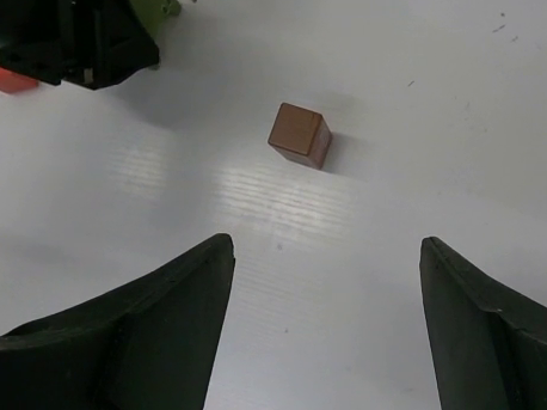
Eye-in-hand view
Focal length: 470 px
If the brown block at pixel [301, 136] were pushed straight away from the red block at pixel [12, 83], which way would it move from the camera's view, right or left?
Right
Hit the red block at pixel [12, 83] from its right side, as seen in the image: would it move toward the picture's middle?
No
